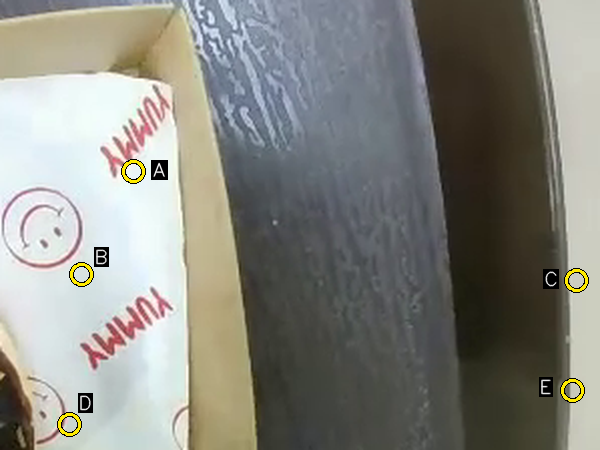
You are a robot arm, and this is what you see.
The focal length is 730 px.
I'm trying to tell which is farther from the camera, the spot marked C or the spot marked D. spot marked C
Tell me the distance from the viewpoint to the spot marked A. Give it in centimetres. 14.3
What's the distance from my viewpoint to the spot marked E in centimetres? 45.8
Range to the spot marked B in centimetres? 14.1
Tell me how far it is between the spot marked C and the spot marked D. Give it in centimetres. 37.3
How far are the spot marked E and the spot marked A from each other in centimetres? 40.1
